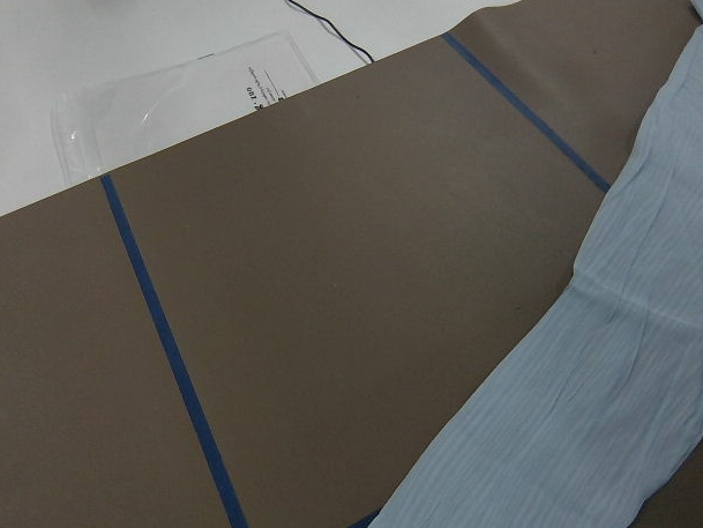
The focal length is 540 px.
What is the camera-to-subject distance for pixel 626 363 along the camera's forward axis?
39.0 cm

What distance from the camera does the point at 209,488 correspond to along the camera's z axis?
0.335 metres

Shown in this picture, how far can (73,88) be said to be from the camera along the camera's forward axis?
621 mm

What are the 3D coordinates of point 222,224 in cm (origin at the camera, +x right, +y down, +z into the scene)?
(-10.8, -3.3, 45.0)

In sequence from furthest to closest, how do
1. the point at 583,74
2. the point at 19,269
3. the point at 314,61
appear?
the point at 314,61 > the point at 583,74 > the point at 19,269

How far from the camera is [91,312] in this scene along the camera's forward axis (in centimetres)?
40.1

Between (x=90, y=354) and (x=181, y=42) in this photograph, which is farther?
(x=181, y=42)

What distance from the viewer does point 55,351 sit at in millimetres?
382

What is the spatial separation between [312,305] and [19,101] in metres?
0.448

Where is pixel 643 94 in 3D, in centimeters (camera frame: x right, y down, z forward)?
(30.8, -17.9, 56.5)

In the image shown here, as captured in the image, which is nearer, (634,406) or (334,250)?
(634,406)

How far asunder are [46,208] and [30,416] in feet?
0.598

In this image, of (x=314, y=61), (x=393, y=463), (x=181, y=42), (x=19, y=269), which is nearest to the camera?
(x=393, y=463)

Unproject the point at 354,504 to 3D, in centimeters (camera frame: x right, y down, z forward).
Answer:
(0.2, 14.9, 33.3)

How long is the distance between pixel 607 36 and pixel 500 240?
344 mm

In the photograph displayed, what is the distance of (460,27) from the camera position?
2.028ft

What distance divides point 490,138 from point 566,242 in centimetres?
13.2

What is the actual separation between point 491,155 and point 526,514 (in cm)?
31.3

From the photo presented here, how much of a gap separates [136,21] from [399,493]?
0.685 metres

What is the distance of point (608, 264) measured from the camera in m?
0.438

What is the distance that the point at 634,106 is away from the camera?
1.815 feet

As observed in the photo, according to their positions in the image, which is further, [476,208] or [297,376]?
[476,208]

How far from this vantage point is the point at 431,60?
58.4 cm
